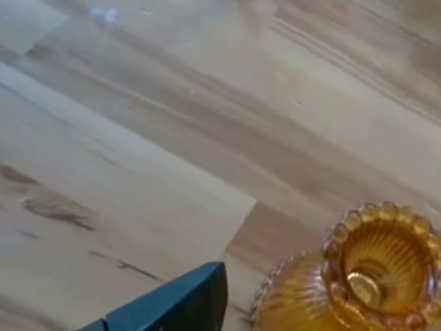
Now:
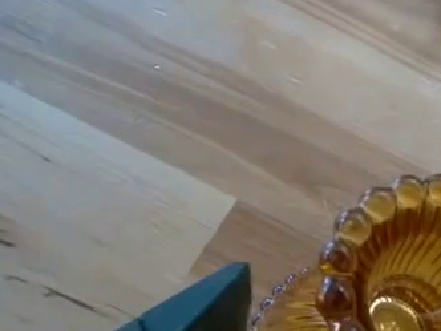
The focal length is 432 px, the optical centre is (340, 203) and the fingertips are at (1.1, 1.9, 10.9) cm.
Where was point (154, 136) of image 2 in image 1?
[193, 148]
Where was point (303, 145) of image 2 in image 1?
[306, 158]
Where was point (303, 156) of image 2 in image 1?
[306, 167]
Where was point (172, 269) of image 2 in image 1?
[211, 250]
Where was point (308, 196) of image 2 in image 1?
[310, 198]
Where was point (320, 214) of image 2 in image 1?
[319, 212]
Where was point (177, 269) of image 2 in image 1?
[215, 250]
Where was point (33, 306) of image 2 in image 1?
[113, 274]
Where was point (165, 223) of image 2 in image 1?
[205, 216]
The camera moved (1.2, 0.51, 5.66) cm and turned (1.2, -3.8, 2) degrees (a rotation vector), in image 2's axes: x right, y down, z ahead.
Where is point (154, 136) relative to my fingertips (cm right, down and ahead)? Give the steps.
Match in image 1: (193, 148)
Lens distortion: small
With the camera's turn undone = (193, 148) rotated by (-1.2, 3.8, -2) degrees = (223, 163)
Disparity in x = 223 − 154 = 69 px
Pixels from centre = 223 − 340 = -117 px
Depth = (focal length × move right − pixels from centre × move ahead) ÷ disparity = (432 × 1.2 − (-117) × 5.66) ÷ 69 = (518.4 − (-662.22)) ÷ 69 = 1180.62 ÷ 69 = 17.1 cm
Right of the camera = (x − centre x) × depth ÷ focal length = (154 − 340) × 17.1 ÷ 432 = -7.4 cm
Down from the camera = (y − centre y) × depth ÷ focal length = (136 − 203) × 17.1 ÷ 432 = -2.7 cm
Offset = (right, down, depth) − fingertips = (-7.4, -2.7, 17.1) − (1.1, 1.9, 10.9) = (-8.5, -4.6, 6.2) cm
Is that point where the fingertips would close? no
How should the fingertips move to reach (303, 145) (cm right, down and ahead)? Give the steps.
Match in image 1: (306, 158)
Lens distortion: small
With the camera's turn undone = (306, 158) rotated by (-1.2, 3.8, -2) degrees = (333, 168)
Disparity in x = 333 − 303 = 30 px
Pixels from centre = 333 − 340 = -7 px
Depth = (focal length × move right − pixels from centre × move ahead) ÷ disparity = (432 × 1.2 − (-7) × 5.66) ÷ 30 = (518.4 − (-39.62)) ÷ 30 = 558.02 ÷ 30 = 18.6 cm
Right of the camera = (x − centre x) × depth ÷ focal length = (303 − 340) × 18.6 ÷ 432 = -1.6 cm
Down from the camera = (y − centre y) × depth ÷ focal length = (145 − 203) × 18.6 ÷ 432 = -2.5 cm
Offset = (right, down, depth) − fingertips = (-1.6, -2.5, 18.6) − (1.1, 1.9, 10.9) = (-2.7, -4.4, 7.7) cm
Is that point where the fingertips would close? no
